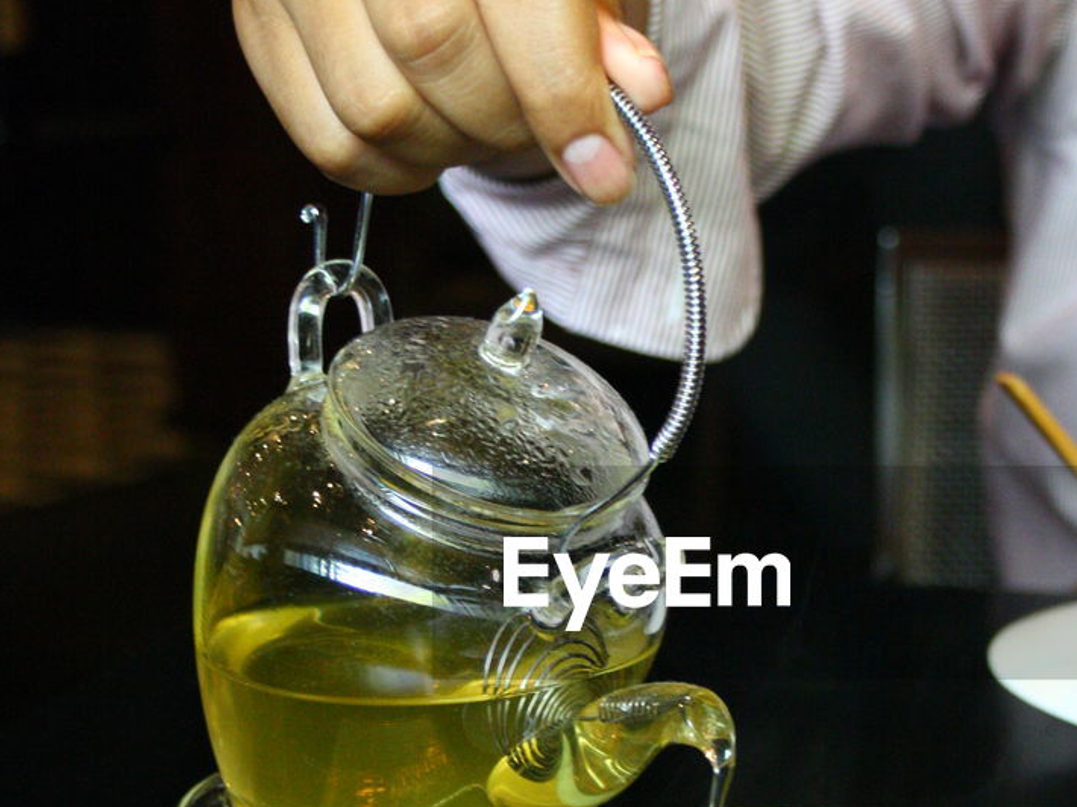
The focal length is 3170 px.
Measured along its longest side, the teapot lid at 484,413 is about 7.0cm.
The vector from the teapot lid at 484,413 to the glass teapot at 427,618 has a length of 4.8cm.
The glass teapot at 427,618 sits 64.6cm from the camera.
